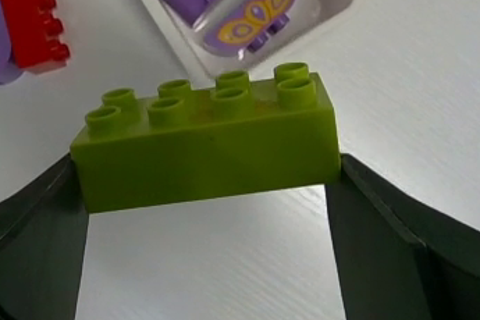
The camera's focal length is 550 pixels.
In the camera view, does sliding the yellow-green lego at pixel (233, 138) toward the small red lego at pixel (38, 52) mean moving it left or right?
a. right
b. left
b. left
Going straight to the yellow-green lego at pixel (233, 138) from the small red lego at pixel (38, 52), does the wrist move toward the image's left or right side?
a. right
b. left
a. right
